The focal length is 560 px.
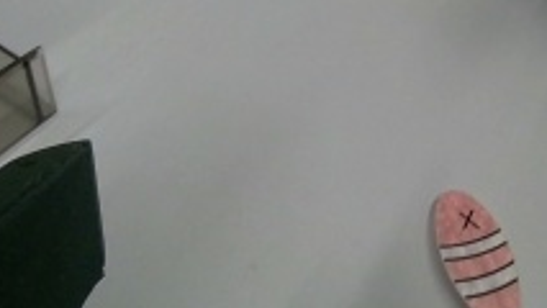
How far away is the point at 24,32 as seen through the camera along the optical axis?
222mm

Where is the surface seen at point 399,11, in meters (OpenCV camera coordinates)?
(0.059, -0.067, 0.254)

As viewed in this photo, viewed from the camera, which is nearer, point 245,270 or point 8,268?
point 8,268

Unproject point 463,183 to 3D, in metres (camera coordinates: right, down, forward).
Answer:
(0.069, 0.011, 0.197)

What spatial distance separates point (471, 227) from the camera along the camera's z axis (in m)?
0.18

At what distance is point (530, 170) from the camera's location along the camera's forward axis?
0.666ft

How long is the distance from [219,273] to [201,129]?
0.180ft

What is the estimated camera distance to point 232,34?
232 millimetres

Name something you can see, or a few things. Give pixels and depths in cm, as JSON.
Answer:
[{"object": "fish", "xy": [481, 273], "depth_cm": 16.8}]

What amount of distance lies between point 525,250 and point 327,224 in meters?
0.07

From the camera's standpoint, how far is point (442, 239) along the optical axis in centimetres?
17.6

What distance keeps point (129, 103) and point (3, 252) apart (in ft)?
0.46

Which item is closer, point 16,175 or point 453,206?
point 16,175

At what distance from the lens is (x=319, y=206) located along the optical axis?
7.31 inches

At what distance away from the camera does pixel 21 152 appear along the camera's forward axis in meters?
0.19

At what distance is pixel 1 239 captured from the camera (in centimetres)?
6.9

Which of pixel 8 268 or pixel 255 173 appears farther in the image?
pixel 255 173

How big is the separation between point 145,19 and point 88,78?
39mm
